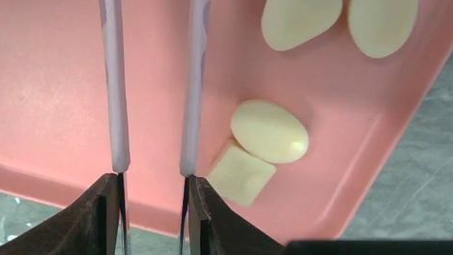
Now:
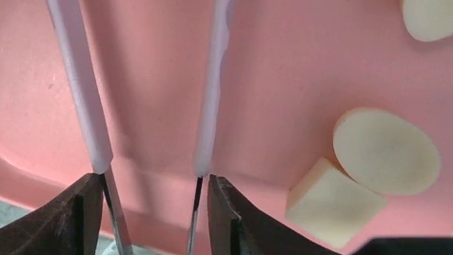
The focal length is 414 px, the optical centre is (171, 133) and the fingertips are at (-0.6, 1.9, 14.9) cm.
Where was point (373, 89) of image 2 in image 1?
[258, 86]
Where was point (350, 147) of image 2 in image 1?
[243, 129]
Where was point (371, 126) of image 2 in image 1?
[260, 112]
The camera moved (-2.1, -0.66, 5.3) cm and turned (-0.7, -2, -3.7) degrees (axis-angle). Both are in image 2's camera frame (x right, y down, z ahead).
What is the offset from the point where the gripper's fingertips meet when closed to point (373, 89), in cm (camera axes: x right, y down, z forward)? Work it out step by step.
Match in image 1: (258, 86)
Lens distortion: small
Corrected for the turn = (258, 86) rotated by (0.7, 2, 3.7) degrees = (276, 87)
Disparity in x = 276 - 373 = -97 px
Pixels from centre = 276 - 171 = 105 px
Depth = (focal length * move right - pixels from centre * move ahead) / disparity = (414 * (-2.1) - 105 * 5.3) / (-97) = (-869.4 - 556.5) / (-97) = -1425.9 / (-97) = 14.7 cm
Right of the camera = (x - centre x) * depth / focal length = (373 - 171) * 14.7 / 414 = 7.2 cm
Down from the camera = (y - centre y) * depth / focal length = (89 - 133) * 14.7 / 414 = -1.6 cm
From the fingertips = (right, down, depth) - fingertips = (7.2, -1.6, 14.7) - (-0.6, 1.9, 14.9) = (7.8, -3.5, -0.2) cm
Between the fingers? no
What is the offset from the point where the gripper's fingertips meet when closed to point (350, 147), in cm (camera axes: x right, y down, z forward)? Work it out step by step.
Match in image 1: (243, 129)
Lens distortion: small
Corrected for the turn = (243, 129) rotated by (0.7, 2, 3.7) degrees = (258, 129)
Disparity in x = 258 - 350 = -92 px
Pixels from centre = 258 - 171 = 87 px
Depth = (focal length * move right - pixels from centre * move ahead) / disparity = (414 * (-2.1) - 87 * 5.3) / (-92) = (-869.4 - 461.1) / (-92) = -1330.5 / (-92) = 14.5 cm
Right of the camera = (x - centre x) * depth / focal length = (350 - 171) * 14.5 / 414 = 6.3 cm
Down from the camera = (y - centre y) * depth / focal length = (147 - 133) * 14.5 / 414 = 0.5 cm
From the fingertips = (right, down, depth) - fingertips = (6.3, 0.5, 14.5) - (-0.6, 1.9, 14.9) = (6.9, -1.4, -0.4) cm
Between the fingers? no
